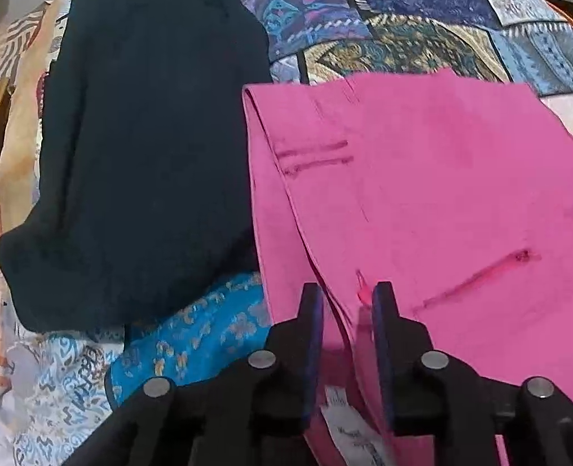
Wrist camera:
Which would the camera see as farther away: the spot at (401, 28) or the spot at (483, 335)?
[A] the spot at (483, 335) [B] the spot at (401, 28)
B
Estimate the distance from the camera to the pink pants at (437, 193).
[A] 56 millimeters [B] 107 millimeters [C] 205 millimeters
C
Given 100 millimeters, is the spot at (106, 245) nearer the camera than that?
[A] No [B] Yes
A
